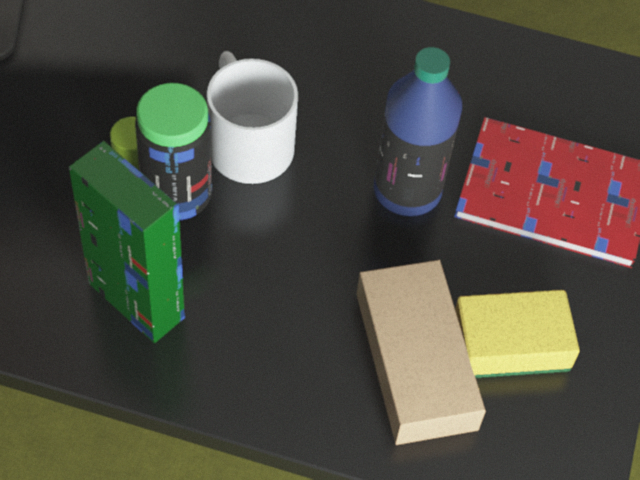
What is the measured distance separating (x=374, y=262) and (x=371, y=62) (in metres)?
0.248

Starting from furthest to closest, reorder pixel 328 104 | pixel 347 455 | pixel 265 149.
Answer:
1. pixel 328 104
2. pixel 265 149
3. pixel 347 455

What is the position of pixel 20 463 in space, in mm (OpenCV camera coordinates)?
(-423, 315, 1930)

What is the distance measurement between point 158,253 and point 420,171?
0.917ft

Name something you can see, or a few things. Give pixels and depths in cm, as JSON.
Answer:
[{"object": "mug", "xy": [251, 106], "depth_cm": 138.6}, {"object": "bottle", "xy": [418, 136], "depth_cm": 123.6}]

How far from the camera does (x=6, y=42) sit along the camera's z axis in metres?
1.421

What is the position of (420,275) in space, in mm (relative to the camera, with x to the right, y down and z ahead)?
(93, 33, 1261)

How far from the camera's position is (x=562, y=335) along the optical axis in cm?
123.9

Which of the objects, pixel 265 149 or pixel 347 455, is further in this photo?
pixel 265 149

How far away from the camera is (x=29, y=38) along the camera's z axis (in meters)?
1.438

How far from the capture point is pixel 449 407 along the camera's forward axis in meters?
1.191

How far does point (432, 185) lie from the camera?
1.309 metres

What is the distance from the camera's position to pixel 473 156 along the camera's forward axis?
1374 millimetres

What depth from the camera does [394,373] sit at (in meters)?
1.206

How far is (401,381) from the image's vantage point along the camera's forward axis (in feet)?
3.943

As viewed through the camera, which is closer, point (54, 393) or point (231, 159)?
point (54, 393)

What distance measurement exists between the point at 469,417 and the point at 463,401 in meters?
0.015

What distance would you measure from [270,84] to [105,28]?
217 millimetres
